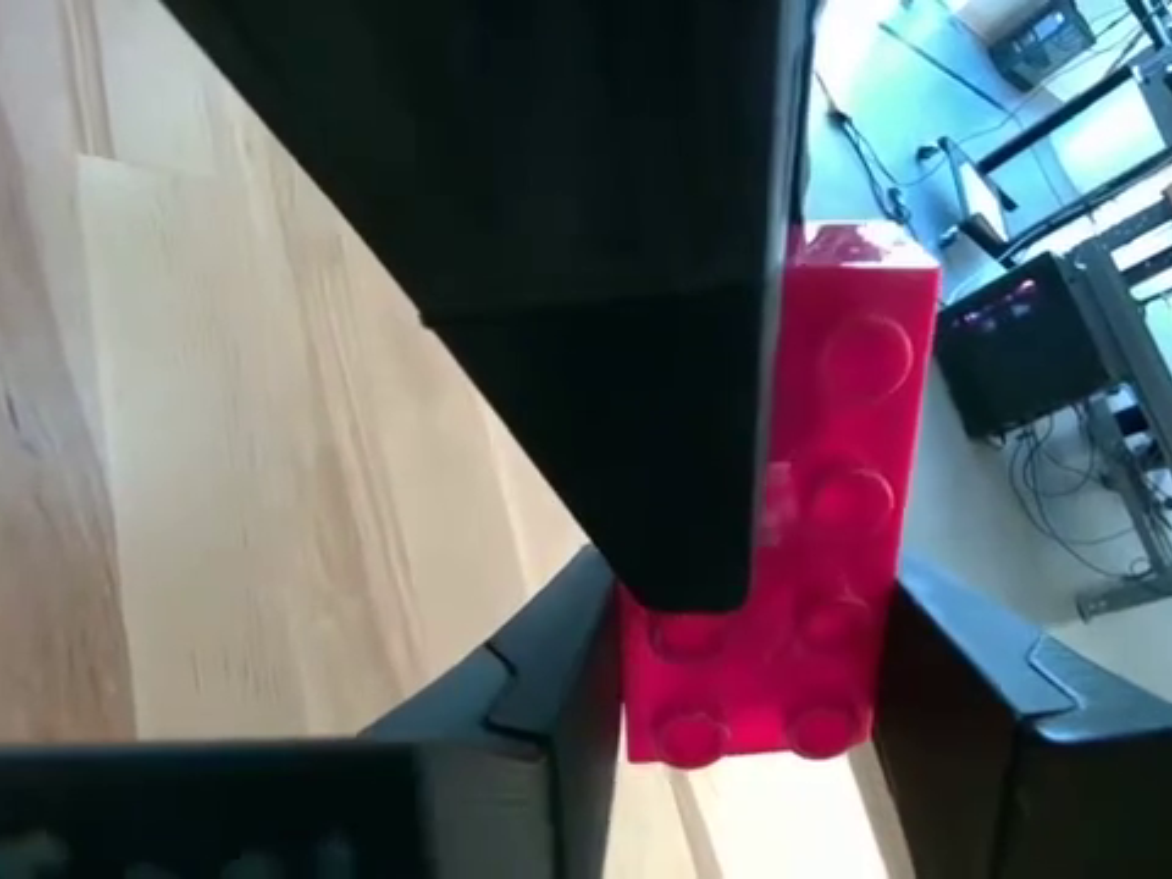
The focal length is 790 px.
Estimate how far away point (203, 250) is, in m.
0.277
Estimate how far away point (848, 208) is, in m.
3.060
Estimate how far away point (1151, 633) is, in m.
2.991
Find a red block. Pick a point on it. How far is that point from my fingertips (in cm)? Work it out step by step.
Where the fingertips would meet: at (740, 579), depth ≈ 10.9 cm
Red block: at (750, 682), depth ≈ 9.3 cm
Forward = object depth - fingertip depth = 9.3 - 10.9 = -1.6 cm
Right of the fingertips ≈ 0.0 cm
Down from the fingertips ≈ 0.9 cm
Distance = √(forward² + right² + down²) = √((-1.6)² + 0.0² + 0.9²) = 1.8 cm
